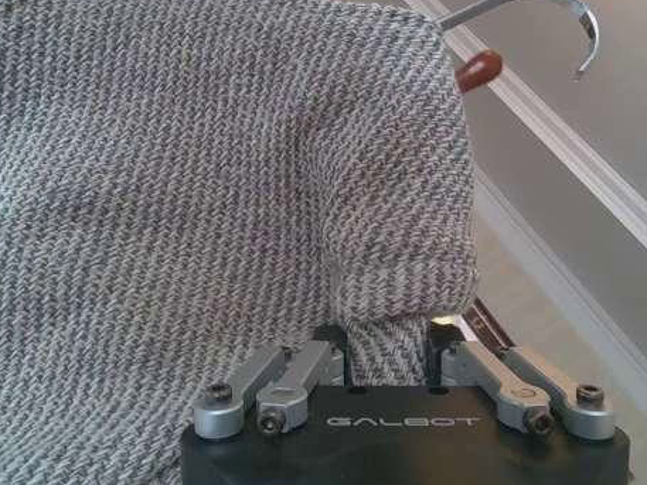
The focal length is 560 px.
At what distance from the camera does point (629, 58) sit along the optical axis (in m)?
2.212

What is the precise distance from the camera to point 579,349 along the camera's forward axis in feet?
11.397

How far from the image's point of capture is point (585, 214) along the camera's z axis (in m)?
2.995

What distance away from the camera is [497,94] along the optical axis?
10.197ft

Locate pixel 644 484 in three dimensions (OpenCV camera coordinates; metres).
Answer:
(1.827, 1.378, 3.098)

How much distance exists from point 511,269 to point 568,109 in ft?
4.344

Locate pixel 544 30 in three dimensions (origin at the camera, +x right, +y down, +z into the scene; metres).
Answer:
(1.086, -1.045, 2.601)

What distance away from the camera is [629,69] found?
88.56 inches

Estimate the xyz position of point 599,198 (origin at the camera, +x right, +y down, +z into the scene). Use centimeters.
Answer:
(143.2, -22.6, 277.5)

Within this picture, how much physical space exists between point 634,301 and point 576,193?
71.8cm

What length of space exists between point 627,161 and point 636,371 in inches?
58.13

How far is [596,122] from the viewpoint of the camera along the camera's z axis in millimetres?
2650

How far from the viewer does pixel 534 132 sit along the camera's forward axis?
2989 mm

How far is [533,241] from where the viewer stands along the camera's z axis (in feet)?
12.553

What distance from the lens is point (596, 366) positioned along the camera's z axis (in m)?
3.408
